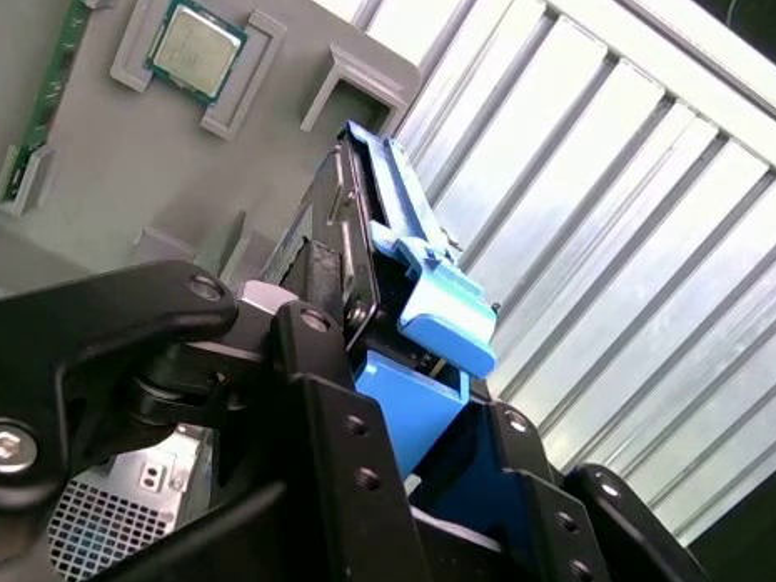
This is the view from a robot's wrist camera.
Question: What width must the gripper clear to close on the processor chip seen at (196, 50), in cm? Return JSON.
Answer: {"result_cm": 3.5}

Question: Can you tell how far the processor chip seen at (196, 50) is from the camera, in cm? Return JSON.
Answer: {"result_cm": 30.7}

